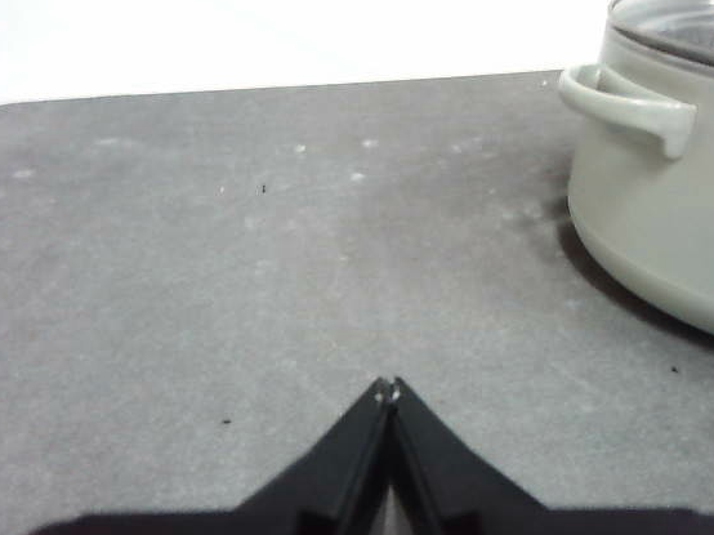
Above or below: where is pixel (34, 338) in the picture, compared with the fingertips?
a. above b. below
a

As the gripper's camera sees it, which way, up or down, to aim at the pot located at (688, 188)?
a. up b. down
a

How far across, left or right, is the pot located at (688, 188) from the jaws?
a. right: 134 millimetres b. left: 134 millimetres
a

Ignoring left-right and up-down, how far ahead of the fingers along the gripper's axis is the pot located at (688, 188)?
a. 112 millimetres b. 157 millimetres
b

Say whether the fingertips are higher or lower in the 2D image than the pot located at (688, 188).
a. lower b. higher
a

